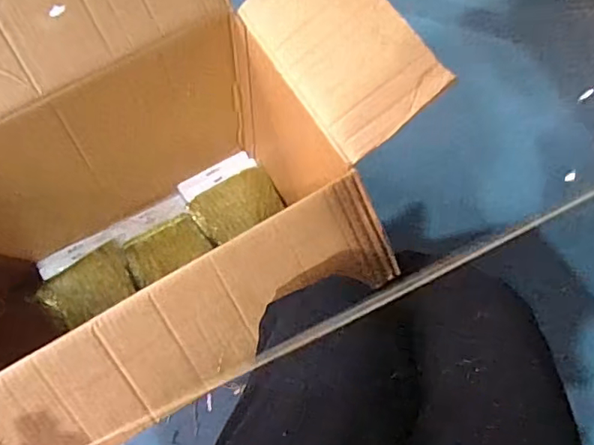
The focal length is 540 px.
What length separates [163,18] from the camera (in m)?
0.780

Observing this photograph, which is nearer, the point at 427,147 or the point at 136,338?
the point at 136,338

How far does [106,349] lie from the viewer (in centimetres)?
62.2

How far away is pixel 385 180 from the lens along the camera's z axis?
133.0 cm

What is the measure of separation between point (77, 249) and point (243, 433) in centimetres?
67.1

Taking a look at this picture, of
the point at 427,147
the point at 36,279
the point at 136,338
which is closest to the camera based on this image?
the point at 136,338

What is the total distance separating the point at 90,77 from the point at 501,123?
991 mm

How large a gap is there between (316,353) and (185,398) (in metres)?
0.248

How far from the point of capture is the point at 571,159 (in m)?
1.198

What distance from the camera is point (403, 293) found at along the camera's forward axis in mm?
281

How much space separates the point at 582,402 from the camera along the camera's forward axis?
1045mm

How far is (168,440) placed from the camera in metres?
0.957

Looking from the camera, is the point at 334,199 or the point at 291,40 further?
the point at 291,40

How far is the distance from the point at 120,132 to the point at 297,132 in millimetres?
309

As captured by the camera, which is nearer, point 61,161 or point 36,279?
point 61,161

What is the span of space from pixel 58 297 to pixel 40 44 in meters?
0.439

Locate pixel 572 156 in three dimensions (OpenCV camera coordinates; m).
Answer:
(0.568, -0.130, 1.196)

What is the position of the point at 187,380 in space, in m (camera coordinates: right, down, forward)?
(-0.139, 0.201, 0.663)

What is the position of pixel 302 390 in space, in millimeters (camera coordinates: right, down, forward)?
(4, 156, 490)

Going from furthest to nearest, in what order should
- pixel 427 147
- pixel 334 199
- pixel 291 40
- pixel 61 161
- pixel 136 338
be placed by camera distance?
pixel 427 147 → pixel 61 161 → pixel 291 40 → pixel 334 199 → pixel 136 338

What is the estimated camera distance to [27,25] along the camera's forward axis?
2.341 ft

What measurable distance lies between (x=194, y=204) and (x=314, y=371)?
2.031 ft

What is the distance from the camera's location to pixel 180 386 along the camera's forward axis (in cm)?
66.1
